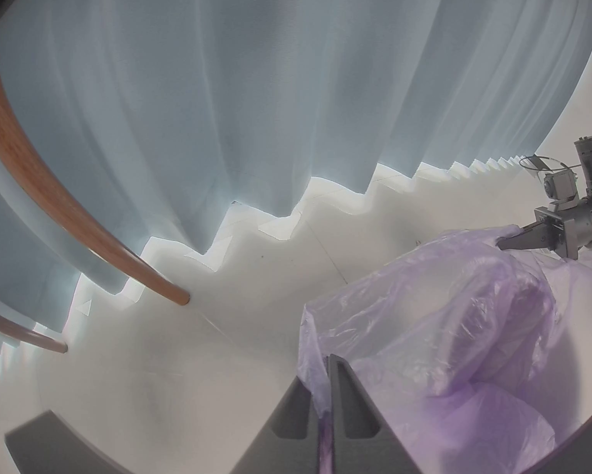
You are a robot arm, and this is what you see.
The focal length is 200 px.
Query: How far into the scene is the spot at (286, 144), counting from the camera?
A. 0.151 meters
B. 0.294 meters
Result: B. 0.294 meters
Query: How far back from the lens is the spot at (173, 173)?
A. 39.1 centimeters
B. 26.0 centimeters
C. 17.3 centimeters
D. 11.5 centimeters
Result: B. 26.0 centimeters
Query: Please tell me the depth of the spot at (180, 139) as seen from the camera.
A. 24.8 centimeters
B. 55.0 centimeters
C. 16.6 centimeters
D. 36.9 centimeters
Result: A. 24.8 centimeters
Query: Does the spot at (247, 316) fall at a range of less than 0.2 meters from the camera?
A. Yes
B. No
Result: B. No
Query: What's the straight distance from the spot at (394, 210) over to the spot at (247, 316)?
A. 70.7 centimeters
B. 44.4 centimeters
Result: B. 44.4 centimeters
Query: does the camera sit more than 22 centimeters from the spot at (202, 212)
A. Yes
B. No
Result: A. Yes
